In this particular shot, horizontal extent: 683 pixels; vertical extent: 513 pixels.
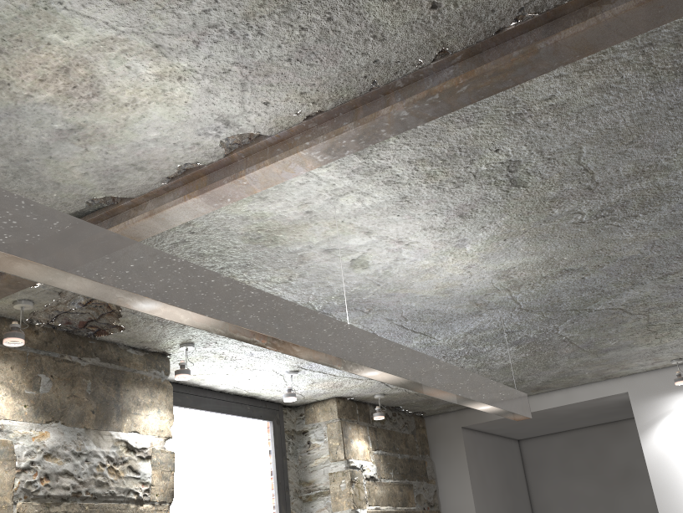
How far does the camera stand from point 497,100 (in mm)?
1888

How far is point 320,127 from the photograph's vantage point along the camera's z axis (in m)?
1.88

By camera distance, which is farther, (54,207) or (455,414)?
(455,414)

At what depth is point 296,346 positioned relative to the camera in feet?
6.12

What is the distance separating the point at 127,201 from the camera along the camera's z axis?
216cm

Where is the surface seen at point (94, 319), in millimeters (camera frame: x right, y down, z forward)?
(-1040, 264, 3100)

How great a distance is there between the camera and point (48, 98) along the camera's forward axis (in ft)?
5.49

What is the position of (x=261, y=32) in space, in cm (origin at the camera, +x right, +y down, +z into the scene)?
(-17, -47, 155)

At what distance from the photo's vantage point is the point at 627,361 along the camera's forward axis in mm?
4937

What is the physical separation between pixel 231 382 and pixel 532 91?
2.93 m

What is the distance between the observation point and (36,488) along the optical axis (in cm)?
280

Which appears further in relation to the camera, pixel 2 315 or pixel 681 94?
pixel 2 315

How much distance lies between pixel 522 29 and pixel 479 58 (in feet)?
0.36

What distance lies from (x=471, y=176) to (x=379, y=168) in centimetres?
30

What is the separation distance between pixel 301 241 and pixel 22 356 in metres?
1.28

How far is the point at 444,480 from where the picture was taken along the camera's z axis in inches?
230

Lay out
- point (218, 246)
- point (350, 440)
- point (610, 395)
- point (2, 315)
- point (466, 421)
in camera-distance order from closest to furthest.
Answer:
1. point (218, 246)
2. point (2, 315)
3. point (350, 440)
4. point (610, 395)
5. point (466, 421)

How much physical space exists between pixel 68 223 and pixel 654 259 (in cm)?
255

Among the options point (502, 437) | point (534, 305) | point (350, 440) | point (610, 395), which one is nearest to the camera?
point (534, 305)

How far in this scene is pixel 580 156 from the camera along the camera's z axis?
2.22 metres

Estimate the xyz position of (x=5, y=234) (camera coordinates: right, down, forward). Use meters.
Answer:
(-0.55, -0.04, 1.20)

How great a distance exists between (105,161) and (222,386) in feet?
8.65

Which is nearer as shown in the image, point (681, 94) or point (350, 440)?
point (681, 94)
